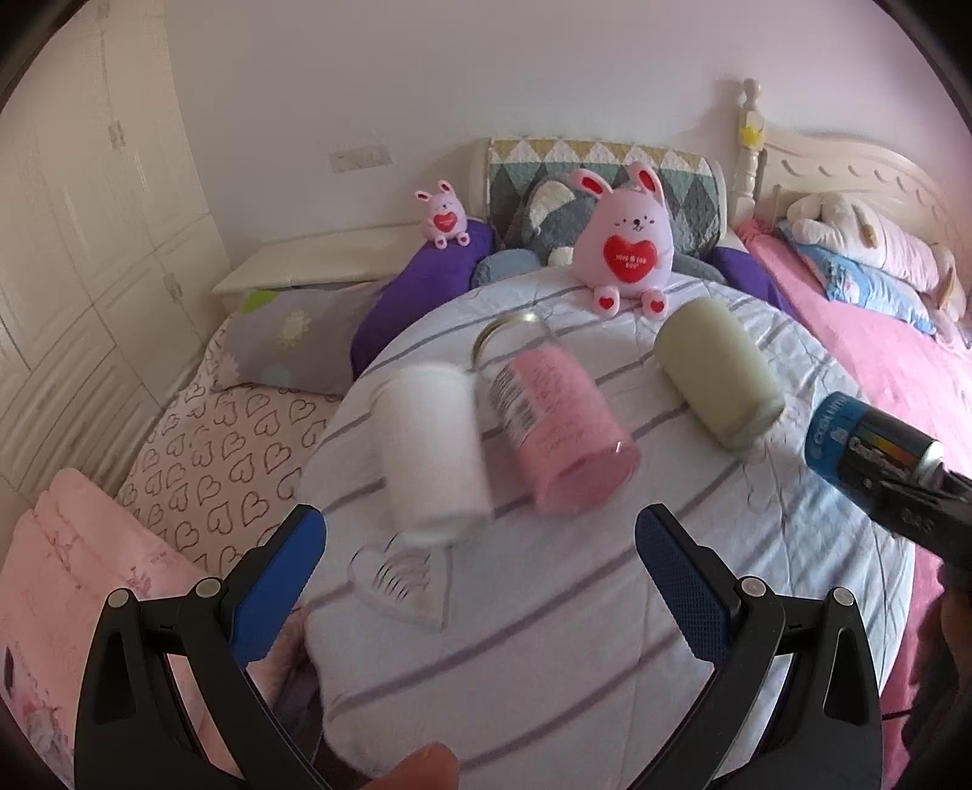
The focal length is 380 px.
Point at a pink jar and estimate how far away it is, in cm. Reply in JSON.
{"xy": [575, 454], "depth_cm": 18.7}
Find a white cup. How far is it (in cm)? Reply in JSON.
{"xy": [423, 412], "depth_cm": 21.2}
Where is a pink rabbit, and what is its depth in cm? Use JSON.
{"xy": [626, 248], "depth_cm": 33.9}
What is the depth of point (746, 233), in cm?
87.0
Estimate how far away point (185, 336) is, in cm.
140.8
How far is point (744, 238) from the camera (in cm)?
86.8
